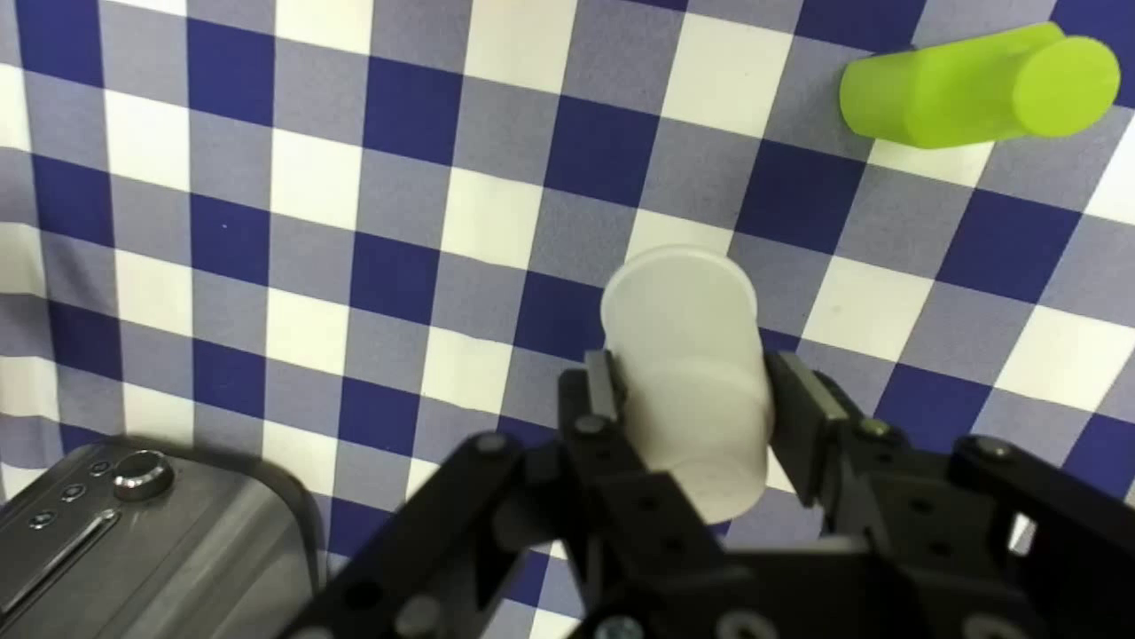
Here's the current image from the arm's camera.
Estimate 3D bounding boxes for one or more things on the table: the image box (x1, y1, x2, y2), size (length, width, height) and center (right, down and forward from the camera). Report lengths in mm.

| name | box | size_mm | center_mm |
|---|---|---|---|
| green plastic bottle | [840, 22, 1120, 148] | [36, 26, 119] | [112, -71, 201] |

